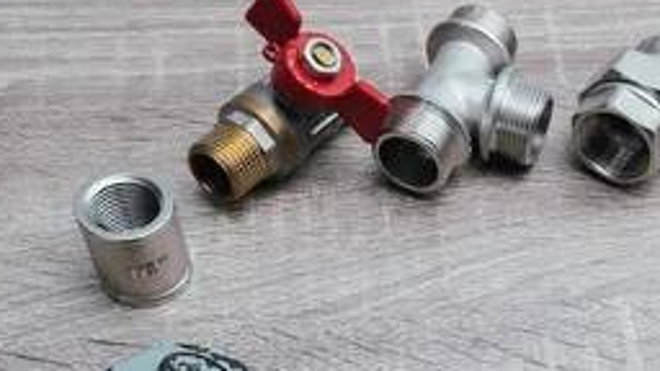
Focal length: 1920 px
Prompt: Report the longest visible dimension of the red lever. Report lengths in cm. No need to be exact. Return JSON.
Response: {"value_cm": 4}

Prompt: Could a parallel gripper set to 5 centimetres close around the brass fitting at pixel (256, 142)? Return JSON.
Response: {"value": true}

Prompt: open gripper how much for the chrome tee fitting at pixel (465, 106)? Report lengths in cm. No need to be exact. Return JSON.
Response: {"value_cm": 5}

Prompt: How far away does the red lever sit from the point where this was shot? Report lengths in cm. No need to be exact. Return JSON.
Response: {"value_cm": 47}

